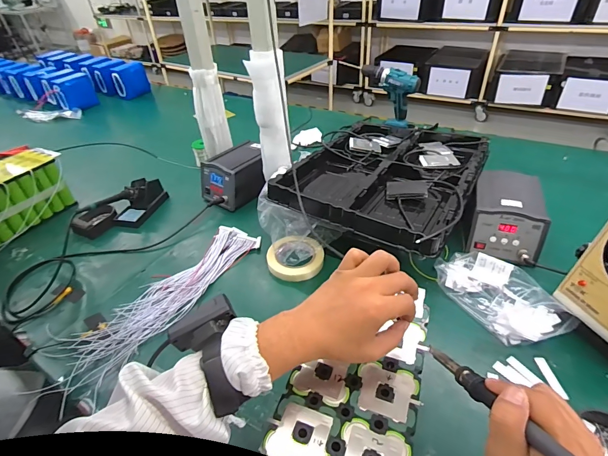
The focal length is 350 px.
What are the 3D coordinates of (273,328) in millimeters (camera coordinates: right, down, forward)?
(-32, 102, 353)

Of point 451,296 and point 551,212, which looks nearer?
point 451,296

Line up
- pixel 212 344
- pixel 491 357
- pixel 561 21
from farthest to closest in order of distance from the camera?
pixel 561 21, pixel 491 357, pixel 212 344

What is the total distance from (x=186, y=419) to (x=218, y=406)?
28 millimetres

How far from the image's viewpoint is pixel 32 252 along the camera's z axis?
772mm

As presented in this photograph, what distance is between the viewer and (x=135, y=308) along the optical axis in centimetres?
62.9

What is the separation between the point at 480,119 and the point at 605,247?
7.616 ft

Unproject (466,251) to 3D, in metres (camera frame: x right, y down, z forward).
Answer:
(0.325, 0.048, 0.714)

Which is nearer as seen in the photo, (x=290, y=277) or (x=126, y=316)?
(x=126, y=316)

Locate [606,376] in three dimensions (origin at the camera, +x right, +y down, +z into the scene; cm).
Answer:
(43.9, 21.5, 52.2)

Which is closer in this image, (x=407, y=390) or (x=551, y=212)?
(x=407, y=390)

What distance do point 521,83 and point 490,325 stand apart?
89.61 inches

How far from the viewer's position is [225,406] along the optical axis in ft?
1.034

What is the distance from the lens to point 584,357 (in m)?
0.541

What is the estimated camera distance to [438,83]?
8.152ft

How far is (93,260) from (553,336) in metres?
0.879

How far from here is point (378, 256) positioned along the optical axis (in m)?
0.367

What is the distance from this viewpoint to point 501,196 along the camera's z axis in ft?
2.370

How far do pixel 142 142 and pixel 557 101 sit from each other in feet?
8.043

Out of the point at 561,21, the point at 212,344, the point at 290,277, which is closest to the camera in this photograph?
the point at 212,344

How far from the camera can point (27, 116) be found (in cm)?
139.5

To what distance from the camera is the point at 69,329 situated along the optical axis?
606 mm

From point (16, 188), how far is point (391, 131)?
3.057 feet
